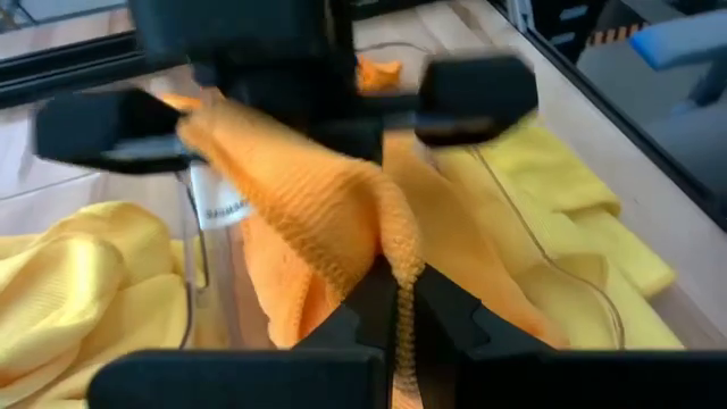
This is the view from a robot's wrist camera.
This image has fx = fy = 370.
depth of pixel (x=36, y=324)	17.8 centimeters
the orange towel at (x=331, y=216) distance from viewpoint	9.8 centimeters
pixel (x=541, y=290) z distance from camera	24.5 centimeters
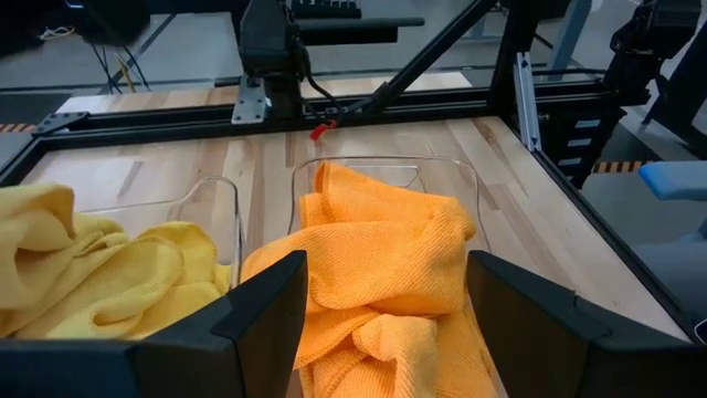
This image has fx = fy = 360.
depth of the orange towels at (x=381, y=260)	24.5 centimeters
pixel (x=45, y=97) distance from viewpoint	255.6 centimeters
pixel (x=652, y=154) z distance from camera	192.5 centimeters
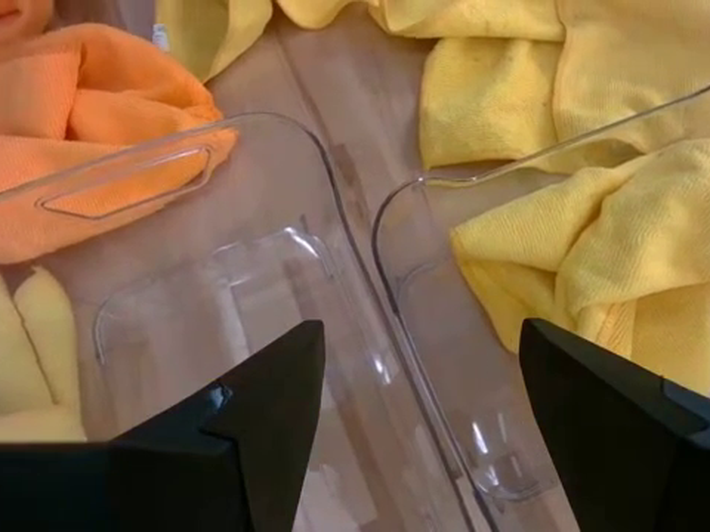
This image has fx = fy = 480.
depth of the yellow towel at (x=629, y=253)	22.6 centimeters
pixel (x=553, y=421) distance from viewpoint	8.9 centimeters
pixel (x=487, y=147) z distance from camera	29.6 centimeters
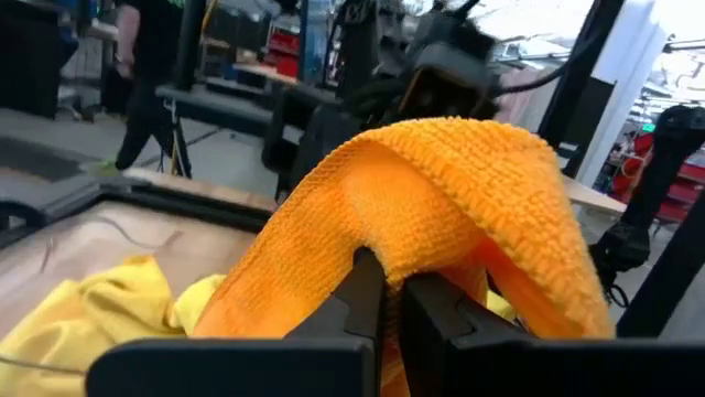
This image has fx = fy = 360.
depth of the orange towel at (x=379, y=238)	9.6 centimeters
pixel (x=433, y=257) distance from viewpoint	8.8 centimeters
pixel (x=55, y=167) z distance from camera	256.4 centimeters
